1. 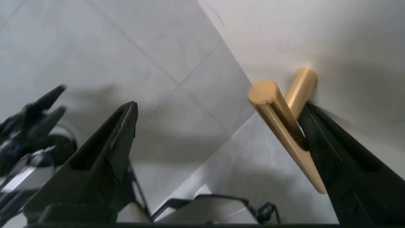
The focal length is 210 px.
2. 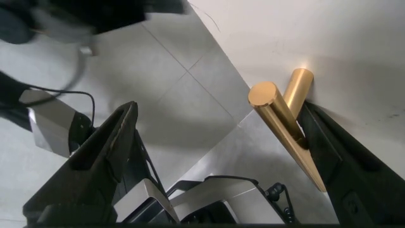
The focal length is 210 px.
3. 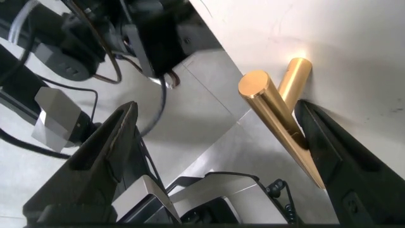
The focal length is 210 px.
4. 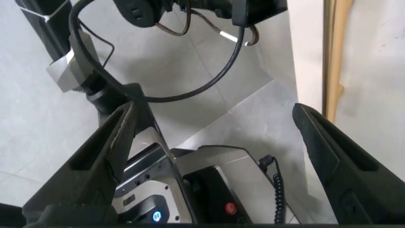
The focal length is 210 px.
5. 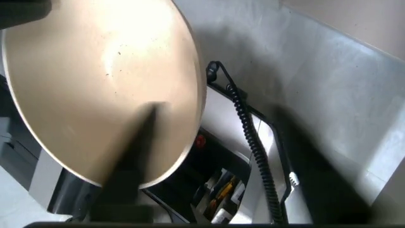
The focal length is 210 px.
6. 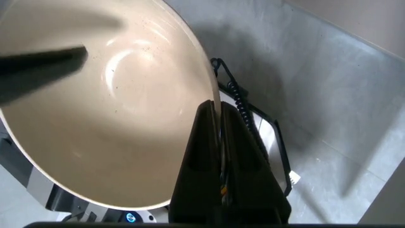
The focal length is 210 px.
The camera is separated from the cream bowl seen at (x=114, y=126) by 0.191 m.
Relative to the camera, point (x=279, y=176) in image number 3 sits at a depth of 0.755 m.
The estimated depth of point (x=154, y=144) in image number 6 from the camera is 0.188 m.
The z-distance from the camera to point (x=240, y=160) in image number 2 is 0.910 m.
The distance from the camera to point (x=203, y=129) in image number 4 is 1.094 m.
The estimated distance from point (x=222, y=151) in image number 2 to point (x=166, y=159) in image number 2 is 0.269 m.
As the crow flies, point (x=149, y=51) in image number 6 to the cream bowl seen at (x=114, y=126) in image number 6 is 0.077 m.
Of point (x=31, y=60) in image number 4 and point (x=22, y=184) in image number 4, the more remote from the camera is point (x=22, y=184) in image number 4.
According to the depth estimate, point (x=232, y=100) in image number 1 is 0.768 m from the camera.
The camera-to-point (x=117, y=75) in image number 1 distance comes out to 0.553 m.
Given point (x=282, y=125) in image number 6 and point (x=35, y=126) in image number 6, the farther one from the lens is point (x=282, y=125) in image number 6.
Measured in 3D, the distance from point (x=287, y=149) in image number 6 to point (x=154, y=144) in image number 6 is 0.550 m.
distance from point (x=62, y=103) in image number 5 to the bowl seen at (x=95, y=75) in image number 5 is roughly 0.031 m
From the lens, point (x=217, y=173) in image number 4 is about 0.721 m away.
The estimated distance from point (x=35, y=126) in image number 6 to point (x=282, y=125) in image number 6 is 0.599 m.
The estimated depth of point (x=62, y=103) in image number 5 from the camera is 0.153 m.
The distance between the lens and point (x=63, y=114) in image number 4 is 0.746 m.
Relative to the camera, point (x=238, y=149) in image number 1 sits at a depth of 0.922 m.
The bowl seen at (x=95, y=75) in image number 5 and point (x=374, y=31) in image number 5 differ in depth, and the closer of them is the bowl seen at (x=95, y=75) in image number 5.
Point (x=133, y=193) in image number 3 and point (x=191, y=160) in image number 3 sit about 0.640 m from each other.
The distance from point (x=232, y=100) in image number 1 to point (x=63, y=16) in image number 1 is 0.547 m.
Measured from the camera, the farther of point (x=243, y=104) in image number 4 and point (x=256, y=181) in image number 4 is point (x=243, y=104) in image number 4.
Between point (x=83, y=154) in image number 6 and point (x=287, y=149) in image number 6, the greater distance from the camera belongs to point (x=287, y=149) in image number 6.
